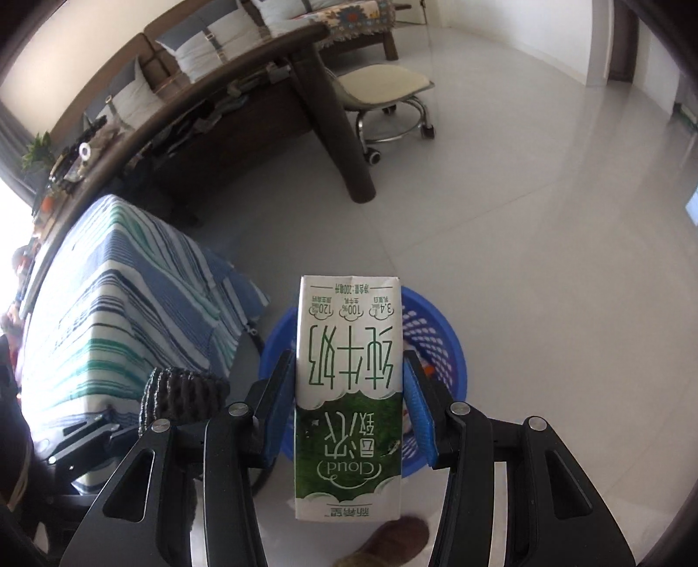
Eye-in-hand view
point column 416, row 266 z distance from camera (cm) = 60.7
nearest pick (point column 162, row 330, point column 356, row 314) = point column 356, row 314
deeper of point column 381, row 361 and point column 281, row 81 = point column 281, row 81
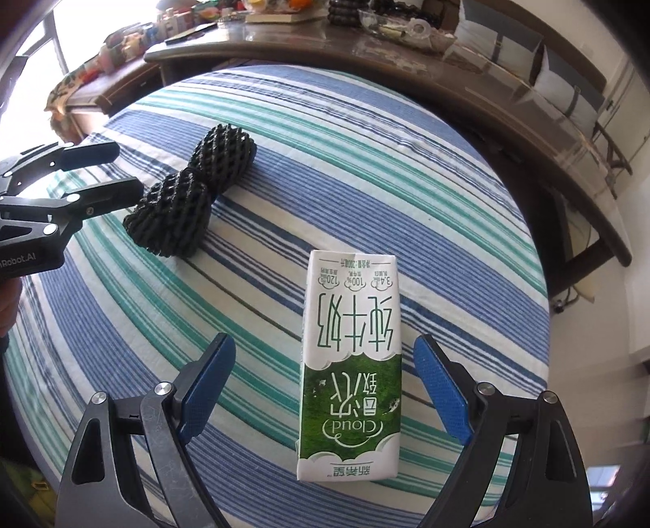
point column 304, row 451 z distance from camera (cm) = 8.9
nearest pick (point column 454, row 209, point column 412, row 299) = point column 412, row 299
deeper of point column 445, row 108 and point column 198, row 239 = point column 445, row 108
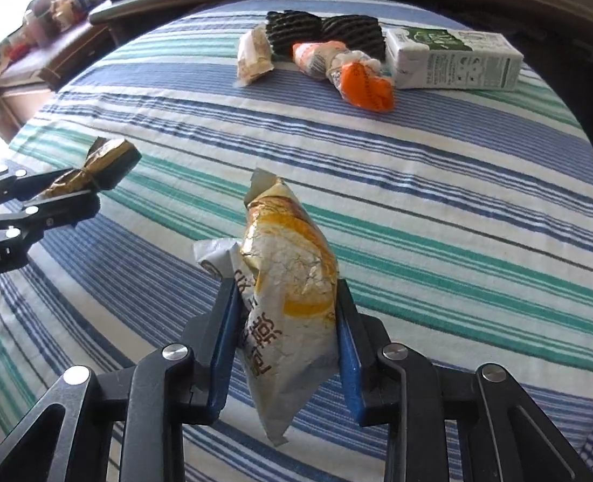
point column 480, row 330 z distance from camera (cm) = 14.6
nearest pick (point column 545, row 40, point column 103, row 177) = point column 103, row 177
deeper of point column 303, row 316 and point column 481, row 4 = point column 481, row 4
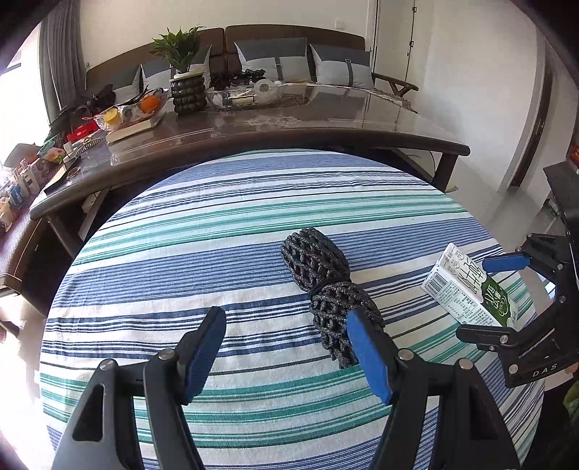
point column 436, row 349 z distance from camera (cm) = 15.2
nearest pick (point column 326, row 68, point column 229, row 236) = point column 229, row 236
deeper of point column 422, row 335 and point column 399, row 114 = point column 399, row 114
